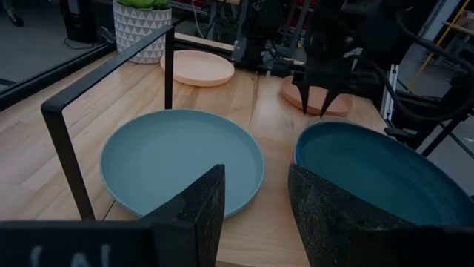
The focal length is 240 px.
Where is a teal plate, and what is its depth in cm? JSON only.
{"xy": [161, 150], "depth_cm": 29.8}
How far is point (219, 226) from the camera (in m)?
0.091
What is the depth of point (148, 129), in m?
0.317
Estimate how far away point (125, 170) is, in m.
0.257
